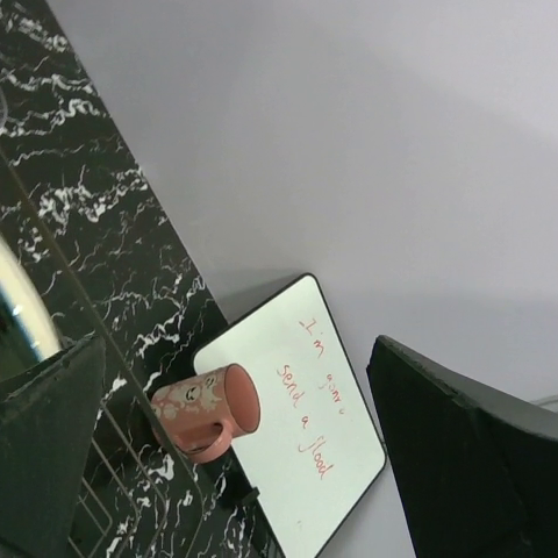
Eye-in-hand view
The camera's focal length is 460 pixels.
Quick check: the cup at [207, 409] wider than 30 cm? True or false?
False.
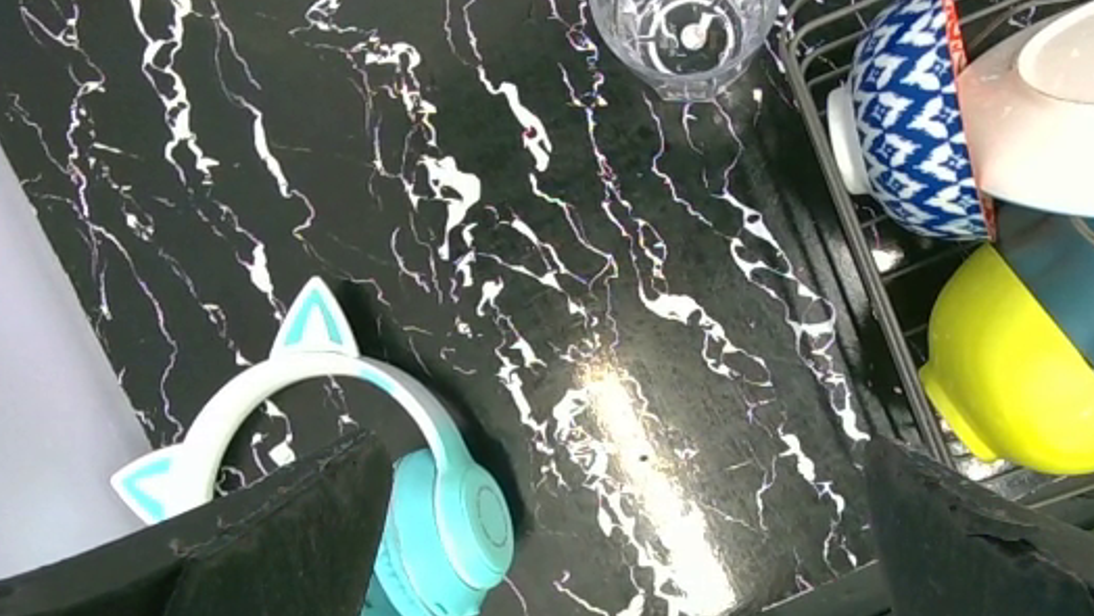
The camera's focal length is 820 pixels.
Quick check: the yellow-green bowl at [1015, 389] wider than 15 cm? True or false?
False.
